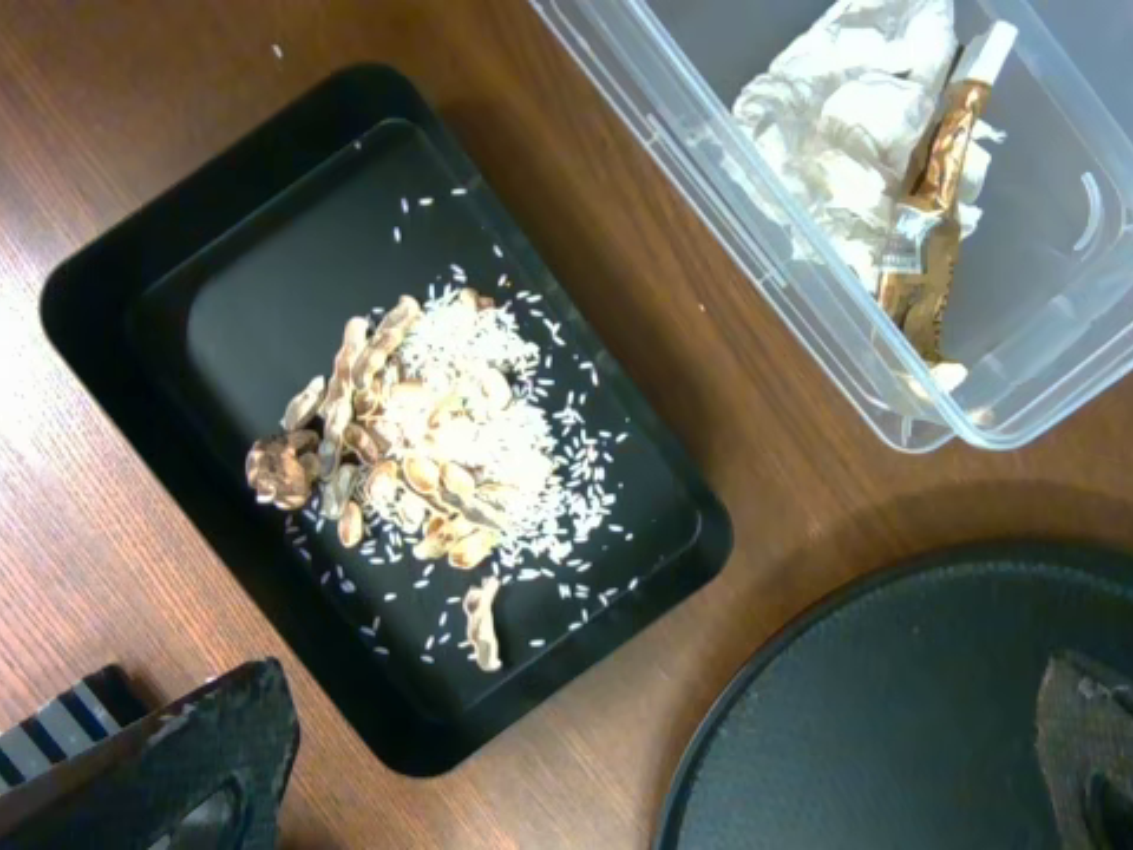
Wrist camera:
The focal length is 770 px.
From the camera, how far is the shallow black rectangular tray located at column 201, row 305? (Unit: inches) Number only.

14.1

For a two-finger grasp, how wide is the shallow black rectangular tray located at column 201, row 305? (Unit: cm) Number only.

19.2

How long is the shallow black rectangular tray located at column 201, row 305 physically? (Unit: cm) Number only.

28.0

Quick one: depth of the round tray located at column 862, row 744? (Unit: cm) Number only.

38.6

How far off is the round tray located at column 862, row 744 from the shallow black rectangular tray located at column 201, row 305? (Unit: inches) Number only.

15.2

